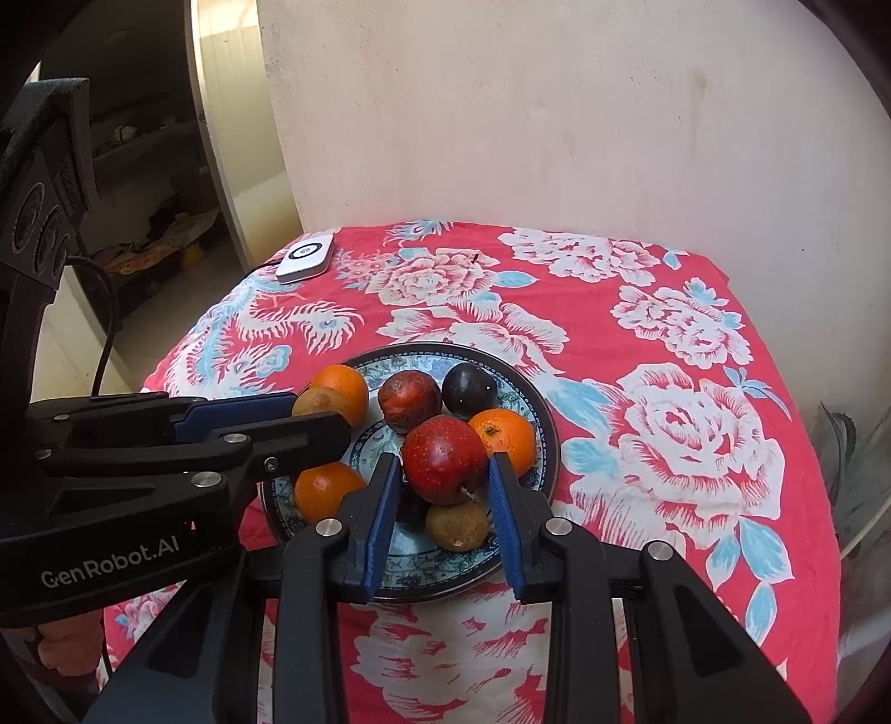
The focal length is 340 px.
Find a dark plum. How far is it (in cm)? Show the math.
Pixel: (469, 391)
Edge pixels: (443, 402), (491, 377)
Span in pixels = sqrt((491 - 443)^2 + (402 - 377)^2) = 54 px
True span: about 2.7 cm
Depth = focal length * true span / span in pixels = 340 * 2.7 / 54 = 17.0 cm
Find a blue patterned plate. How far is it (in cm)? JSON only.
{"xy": [535, 401], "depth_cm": 17.1}
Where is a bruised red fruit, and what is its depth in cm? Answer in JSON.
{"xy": [408, 400], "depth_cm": 16.1}
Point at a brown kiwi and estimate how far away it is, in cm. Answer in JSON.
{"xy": [458, 524], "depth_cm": 12.1}
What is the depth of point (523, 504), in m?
0.09
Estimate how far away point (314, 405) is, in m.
0.14
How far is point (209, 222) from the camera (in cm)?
219.6
